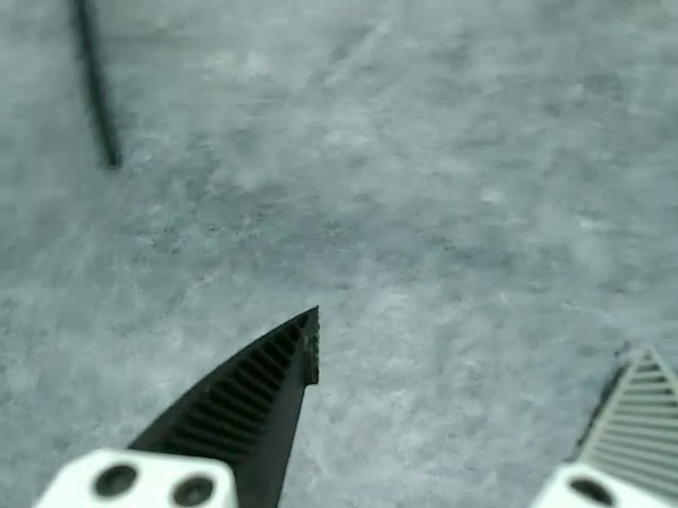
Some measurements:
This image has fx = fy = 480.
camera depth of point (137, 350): 15.7cm
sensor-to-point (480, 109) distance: 14.3cm
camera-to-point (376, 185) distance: 14.7cm
